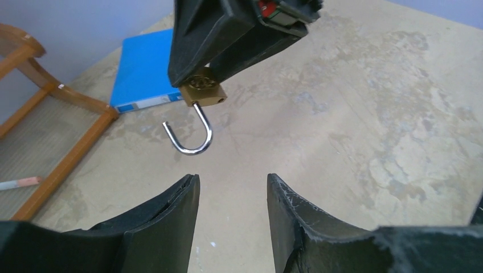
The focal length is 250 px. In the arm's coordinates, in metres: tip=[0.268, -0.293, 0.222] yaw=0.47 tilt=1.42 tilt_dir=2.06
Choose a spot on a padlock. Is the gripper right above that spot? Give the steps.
Padlock: pixel (201, 91)
Spot straight below the gripper: (258, 245)
Offset right in the image ≈ -0.024 m
Offset up in the image ≈ 0.070 m
Image right, in the arm's axes = (cos(yaw), sin(yaw)) = (cos(0.47), sin(0.47)) = (0.892, 0.453)
Image up, in the arm's axes = (-sin(yaw), cos(yaw)) = (-0.453, 0.892)
Move = offset right × image right + offset up × image up = -0.024 × (0.892, 0.453) + 0.070 × (-0.453, 0.892) = (-0.053, 0.052) m
New position = tip + move = (0.268, -0.293) + (-0.053, 0.052) = (0.215, -0.241) m
Length of the move = √((-0.053)² + 0.052²) = 0.074 m
Lined up (within 0.02 m)? 0.074 ≥ 0.02, so no
